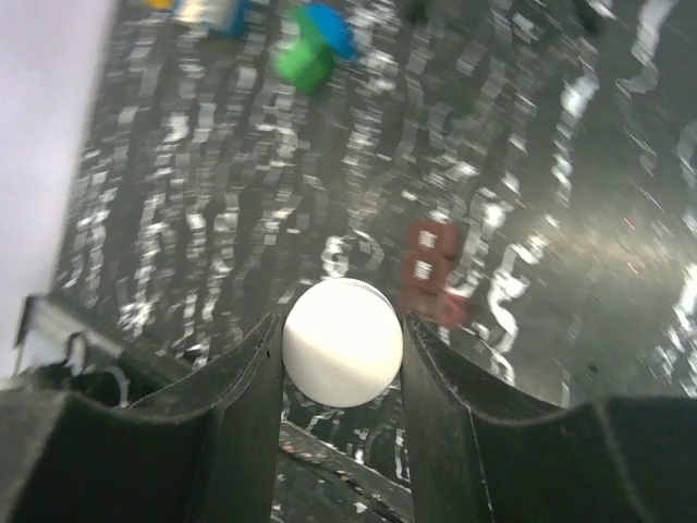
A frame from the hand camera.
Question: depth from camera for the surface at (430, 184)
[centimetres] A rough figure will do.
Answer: Approximately 39 cm.

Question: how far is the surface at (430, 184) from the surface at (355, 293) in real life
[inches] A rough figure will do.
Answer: Approximately 11 in.

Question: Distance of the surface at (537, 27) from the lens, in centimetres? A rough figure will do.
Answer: Approximately 35 cm.

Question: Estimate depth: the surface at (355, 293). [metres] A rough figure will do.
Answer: Approximately 0.13 m.

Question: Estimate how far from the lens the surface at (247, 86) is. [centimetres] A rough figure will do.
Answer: Approximately 52 cm.

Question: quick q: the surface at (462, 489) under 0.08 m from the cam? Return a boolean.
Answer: True

